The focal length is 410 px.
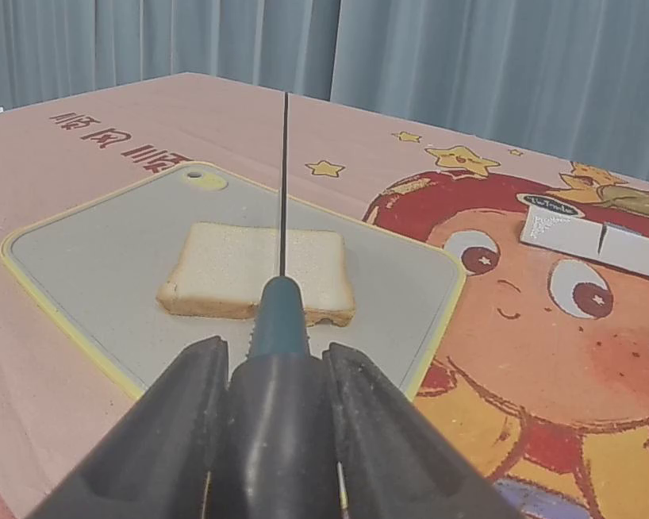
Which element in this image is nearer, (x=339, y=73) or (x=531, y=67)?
(x=531, y=67)

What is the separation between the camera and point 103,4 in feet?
4.503

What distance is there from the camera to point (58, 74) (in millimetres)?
1756

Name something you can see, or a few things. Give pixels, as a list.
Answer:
- knife (284, 196)

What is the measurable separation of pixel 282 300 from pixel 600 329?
0.761 ft

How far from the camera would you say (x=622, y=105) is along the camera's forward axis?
0.792 m

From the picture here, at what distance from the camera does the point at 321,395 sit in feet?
0.273

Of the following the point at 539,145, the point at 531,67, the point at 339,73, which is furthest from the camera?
the point at 339,73

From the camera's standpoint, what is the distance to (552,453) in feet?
0.573

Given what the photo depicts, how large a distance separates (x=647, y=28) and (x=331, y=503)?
1.063 m

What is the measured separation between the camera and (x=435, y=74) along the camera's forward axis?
0.959m

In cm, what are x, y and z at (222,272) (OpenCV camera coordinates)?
(-5.6, 0.8, 22.7)

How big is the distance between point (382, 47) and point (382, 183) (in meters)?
0.772

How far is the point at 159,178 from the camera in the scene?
331 mm

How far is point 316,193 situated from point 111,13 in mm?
1656

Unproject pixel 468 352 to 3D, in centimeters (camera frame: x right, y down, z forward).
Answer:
(7.6, 5.2, 22.3)

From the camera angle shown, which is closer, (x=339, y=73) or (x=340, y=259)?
(x=340, y=259)

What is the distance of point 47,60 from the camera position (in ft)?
5.763
